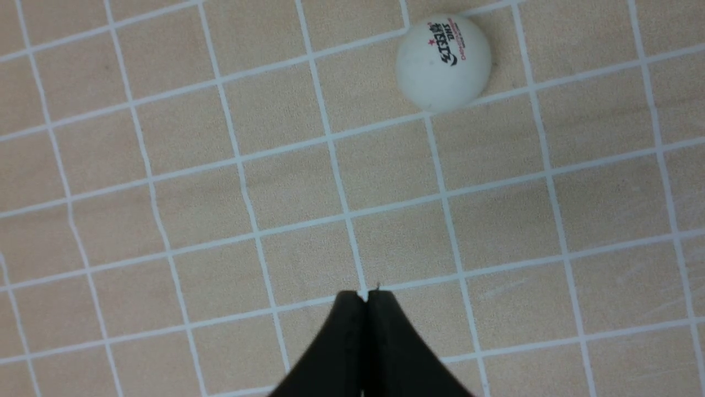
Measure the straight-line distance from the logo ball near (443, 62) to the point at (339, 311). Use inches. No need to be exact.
5 in
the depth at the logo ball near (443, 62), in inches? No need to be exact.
8 in
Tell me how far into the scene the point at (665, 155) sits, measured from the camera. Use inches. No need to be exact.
9 in
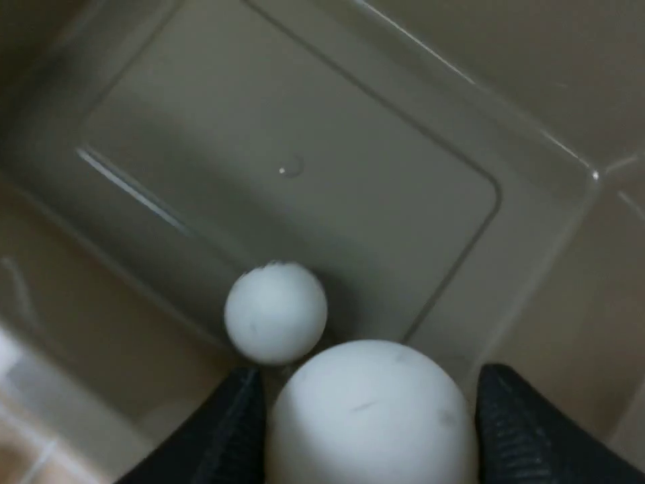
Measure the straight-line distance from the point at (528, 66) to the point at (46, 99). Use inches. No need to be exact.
8 in
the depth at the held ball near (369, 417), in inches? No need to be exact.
4 in
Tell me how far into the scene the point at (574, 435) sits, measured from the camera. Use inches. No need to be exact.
3 in
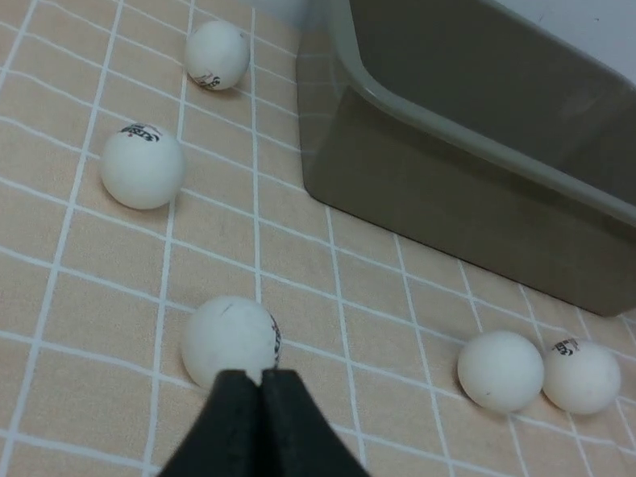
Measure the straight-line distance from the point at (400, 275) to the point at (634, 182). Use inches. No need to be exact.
9 in
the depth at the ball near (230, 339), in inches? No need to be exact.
11 in
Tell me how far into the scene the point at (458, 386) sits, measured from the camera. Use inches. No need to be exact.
15 in
